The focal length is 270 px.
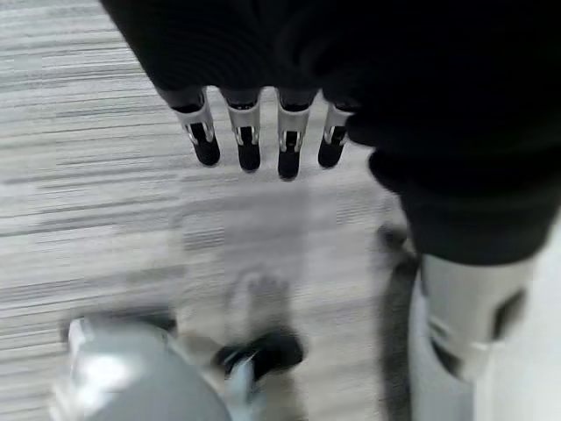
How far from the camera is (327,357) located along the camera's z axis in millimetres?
583

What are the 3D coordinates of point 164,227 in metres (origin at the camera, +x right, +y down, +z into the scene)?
(-0.246, 0.003, 0.551)

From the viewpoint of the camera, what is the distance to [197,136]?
5.99 inches

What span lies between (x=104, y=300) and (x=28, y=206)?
0.232 meters

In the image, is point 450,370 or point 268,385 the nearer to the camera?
point 450,370

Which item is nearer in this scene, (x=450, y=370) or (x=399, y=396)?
(x=450, y=370)

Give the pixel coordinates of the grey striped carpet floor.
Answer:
[97,202]

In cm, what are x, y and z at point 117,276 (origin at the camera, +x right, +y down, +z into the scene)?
(-32.9, 9.9, 53.2)

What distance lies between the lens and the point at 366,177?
62.0cm

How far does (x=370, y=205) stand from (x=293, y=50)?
1.962 ft

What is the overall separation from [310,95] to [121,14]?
60 mm

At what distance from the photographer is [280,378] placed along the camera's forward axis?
1.861ft

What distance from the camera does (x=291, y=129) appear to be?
12.7 cm

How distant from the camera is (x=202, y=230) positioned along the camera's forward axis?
22.08 inches

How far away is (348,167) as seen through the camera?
0.616 m

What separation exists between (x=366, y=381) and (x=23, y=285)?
2.331 feet

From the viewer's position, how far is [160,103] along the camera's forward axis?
574mm
